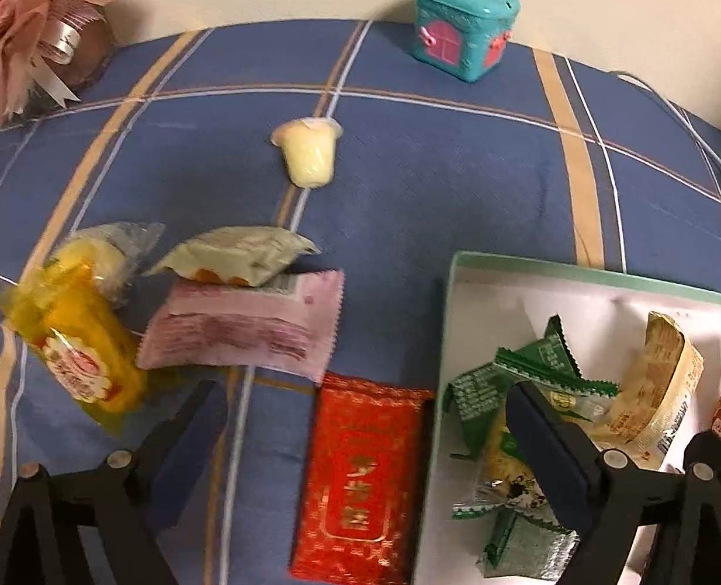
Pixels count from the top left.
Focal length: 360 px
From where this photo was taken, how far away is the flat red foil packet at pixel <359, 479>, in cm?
about 16.1 centimetres
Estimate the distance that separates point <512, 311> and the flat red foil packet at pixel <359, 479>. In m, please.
about 0.127 metres
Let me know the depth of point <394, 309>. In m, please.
about 0.202 metres
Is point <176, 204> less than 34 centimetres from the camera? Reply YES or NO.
YES
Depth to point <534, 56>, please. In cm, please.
about 30.6 centimetres
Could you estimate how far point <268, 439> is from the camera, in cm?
about 17.7 centimetres
